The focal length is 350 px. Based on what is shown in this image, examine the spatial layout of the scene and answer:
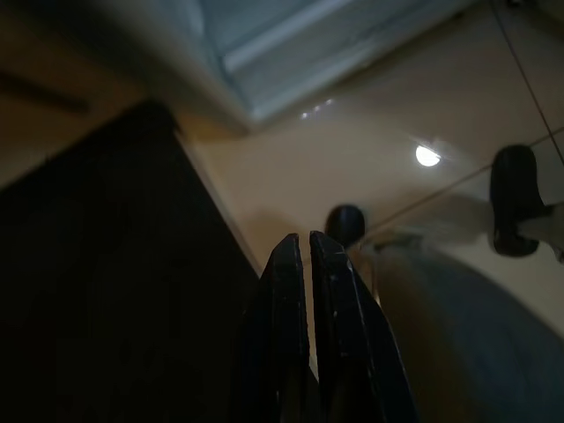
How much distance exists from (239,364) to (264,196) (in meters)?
0.547

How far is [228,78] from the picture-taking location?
0.361 m

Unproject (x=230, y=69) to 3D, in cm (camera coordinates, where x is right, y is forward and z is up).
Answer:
(-5.0, 33.5, 13.8)

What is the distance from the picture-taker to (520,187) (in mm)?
569

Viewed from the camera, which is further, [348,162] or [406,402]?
[348,162]

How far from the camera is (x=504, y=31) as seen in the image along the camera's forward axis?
571 millimetres

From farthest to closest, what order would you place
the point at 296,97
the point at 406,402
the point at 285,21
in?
1. the point at 296,97
2. the point at 285,21
3. the point at 406,402

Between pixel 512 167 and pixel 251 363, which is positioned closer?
pixel 251 363

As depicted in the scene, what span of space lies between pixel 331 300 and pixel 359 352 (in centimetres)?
1.2

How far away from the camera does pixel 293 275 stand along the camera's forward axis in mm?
82

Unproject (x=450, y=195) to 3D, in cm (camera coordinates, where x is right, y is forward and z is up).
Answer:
(28.9, 60.1, 3.1)

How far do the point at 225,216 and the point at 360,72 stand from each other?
12.96 inches

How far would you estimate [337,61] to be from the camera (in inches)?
19.86

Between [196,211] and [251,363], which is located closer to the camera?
[251,363]

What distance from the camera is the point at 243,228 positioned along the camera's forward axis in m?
0.615

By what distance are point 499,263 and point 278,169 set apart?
16.39 inches

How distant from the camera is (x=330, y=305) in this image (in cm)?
7.4

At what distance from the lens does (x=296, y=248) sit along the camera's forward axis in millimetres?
92

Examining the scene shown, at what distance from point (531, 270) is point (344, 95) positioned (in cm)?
44.5

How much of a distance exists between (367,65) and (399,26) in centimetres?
8.1

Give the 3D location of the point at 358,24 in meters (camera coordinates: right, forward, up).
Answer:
(0.094, 0.432, 0.234)

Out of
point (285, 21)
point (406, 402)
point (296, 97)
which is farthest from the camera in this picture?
point (296, 97)

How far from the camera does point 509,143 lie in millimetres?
589
